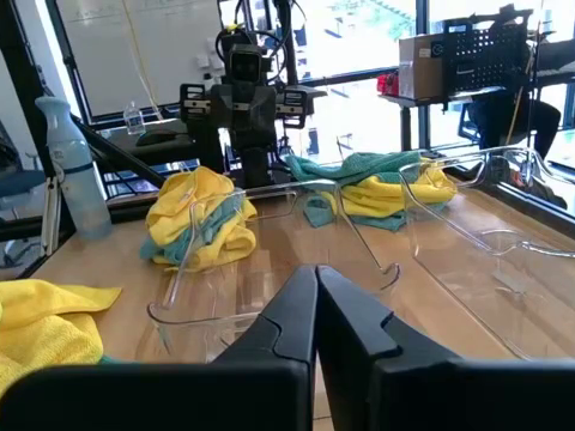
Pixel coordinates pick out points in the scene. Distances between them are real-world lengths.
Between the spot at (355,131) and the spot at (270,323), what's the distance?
Around 287 centimetres.

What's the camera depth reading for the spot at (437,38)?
Around 184 centimetres.

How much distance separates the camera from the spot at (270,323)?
Around 7 centimetres.

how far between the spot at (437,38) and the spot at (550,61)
Around 88 centimetres.

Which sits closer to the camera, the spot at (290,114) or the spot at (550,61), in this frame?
The spot at (290,114).

